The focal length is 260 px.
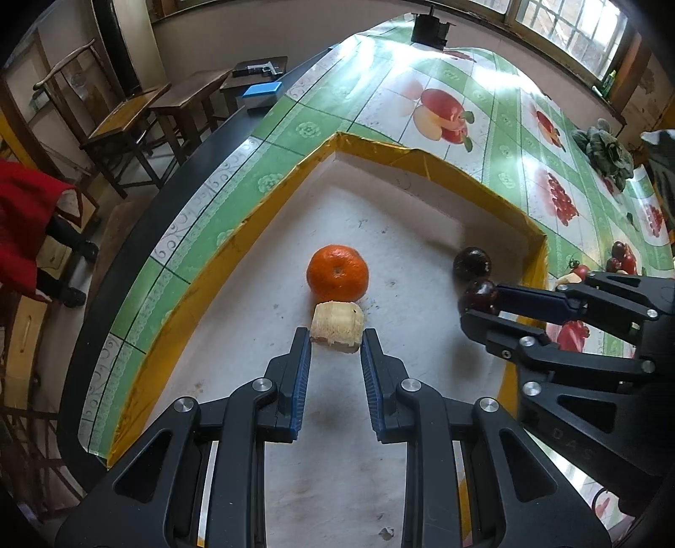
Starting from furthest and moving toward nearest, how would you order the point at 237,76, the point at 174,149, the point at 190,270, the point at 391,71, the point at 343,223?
1. the point at 174,149
2. the point at 237,76
3. the point at 391,71
4. the point at 343,223
5. the point at 190,270

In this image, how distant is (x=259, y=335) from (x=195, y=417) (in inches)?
3.54

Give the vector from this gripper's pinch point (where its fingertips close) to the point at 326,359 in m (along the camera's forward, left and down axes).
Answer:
(0.019, 0.004, 0.015)

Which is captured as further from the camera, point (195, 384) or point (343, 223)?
point (343, 223)

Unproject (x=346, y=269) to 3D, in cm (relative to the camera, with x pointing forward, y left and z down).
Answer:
(13.9, -0.7, -0.3)

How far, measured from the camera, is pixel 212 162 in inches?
8.37

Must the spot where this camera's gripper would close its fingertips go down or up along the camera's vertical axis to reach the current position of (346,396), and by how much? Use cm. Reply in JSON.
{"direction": "down", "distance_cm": 3.7}

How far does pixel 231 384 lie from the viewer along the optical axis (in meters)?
0.139

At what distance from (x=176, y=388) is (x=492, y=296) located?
204 mm

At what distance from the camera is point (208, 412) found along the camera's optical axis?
6.9cm

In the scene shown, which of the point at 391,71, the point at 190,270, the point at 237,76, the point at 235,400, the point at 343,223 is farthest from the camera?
the point at 237,76

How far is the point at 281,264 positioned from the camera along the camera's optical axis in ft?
0.555

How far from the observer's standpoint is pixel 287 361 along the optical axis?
3.70 inches

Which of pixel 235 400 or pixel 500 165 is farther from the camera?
pixel 500 165

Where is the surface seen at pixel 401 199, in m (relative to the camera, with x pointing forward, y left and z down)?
(0.196, -0.053, -0.060)

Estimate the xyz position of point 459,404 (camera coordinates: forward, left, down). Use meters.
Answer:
(0.071, -0.042, 0.043)

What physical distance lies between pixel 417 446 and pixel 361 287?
0.097m

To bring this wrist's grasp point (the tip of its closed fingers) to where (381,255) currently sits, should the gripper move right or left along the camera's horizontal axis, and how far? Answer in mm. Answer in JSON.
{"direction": "right", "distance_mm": 32}

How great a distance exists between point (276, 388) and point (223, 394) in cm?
8.3

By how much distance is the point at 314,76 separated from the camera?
22.0cm

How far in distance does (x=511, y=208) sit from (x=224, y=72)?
131.5 cm

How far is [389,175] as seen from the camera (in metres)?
0.195

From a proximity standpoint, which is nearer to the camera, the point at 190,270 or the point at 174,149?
the point at 190,270

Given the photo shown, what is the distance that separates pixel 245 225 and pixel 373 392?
11.1 cm

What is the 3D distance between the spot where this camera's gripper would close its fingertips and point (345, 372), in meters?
0.030

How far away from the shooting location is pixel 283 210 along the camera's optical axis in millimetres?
178

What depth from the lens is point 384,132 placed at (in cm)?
21.6
